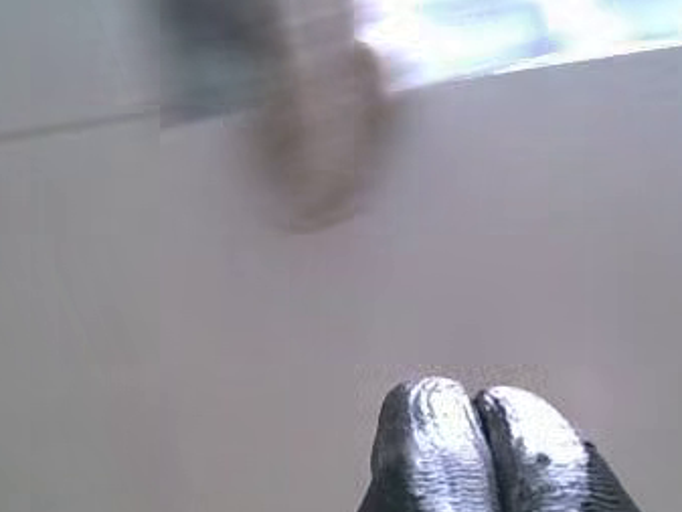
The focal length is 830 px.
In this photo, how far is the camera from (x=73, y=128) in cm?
39.2

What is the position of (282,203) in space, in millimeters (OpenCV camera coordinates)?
(-27, -24, 393)

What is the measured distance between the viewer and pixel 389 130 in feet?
1.267

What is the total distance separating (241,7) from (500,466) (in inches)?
13.49

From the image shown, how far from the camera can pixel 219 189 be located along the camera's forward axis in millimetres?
393

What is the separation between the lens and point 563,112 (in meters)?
0.388

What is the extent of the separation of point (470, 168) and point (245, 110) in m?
0.107

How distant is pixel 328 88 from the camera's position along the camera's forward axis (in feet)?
1.231

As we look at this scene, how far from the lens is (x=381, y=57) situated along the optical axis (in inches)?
14.87

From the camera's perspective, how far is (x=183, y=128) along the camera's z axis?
39.0 centimetres

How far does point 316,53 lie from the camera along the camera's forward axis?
0.374 meters

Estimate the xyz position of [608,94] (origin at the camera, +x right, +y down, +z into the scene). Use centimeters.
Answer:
(12.7, -7.7, 38.8)

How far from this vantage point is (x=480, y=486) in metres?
0.070

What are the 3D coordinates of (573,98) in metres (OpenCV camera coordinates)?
(0.110, -0.074, 0.388)
